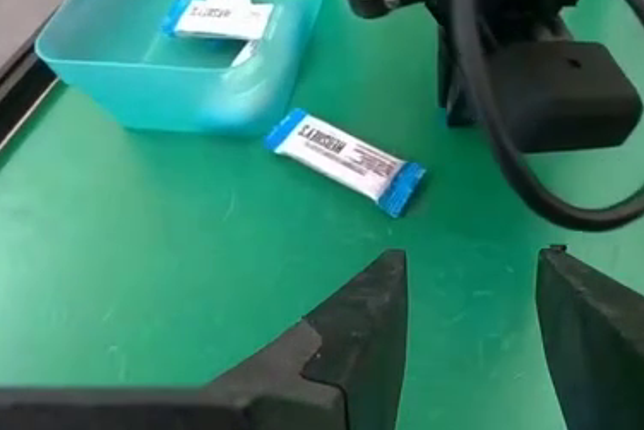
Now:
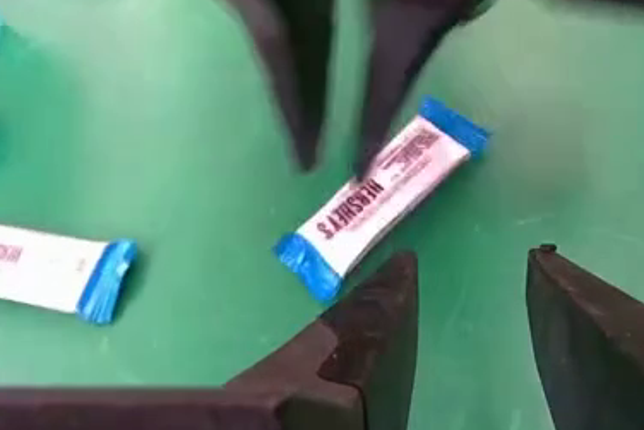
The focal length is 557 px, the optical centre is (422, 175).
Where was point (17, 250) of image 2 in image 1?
[341, 144]
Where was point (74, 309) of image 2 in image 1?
[377, 200]
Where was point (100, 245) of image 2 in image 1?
[400, 162]
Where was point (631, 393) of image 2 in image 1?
on the gripper
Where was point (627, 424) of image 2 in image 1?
on the gripper
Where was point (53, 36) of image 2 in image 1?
out of view
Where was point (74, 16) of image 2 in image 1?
out of view
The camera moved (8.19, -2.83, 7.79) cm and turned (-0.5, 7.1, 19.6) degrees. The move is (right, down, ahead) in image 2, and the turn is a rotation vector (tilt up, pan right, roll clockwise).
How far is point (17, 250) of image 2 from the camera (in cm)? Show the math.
In image 1: (341, 144)
Lens distortion: small
With the camera's turn undone = (341, 144) rotated by (0.5, -7.1, -19.6) degrees = (263, 180)
Shift in x = 263 − 17 = 246 px
Pixels from centre = 263 − 422 = -159 px
Depth = (focal length × move right − pixels from centre × move ahead) ÷ shift = (557 × 8.19 − (-159) × 7.79) ÷ 246 = (4561.83 − (-1238.61)) ÷ 246 = 5800.44 ÷ 246 = 23.6 cm
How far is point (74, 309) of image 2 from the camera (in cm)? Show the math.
In image 1: (377, 200)
Lens distortion: small
With the camera's turn undone = (377, 200) rotated by (0.5, -7.1, -19.6) degrees = (318, 221)
Shift in x = 318 − 74 = 244 px
Pixels from centre = 318 − 422 = -104 px
Depth = (focal length × move right − pixels from centre × move ahead) ÷ shift = (557 × 8.19 − (-104) × 7.79) ÷ 244 = (4561.83 − (-810.16)) ÷ 244 = 5371.99 ÷ 244 = 22.0 cm
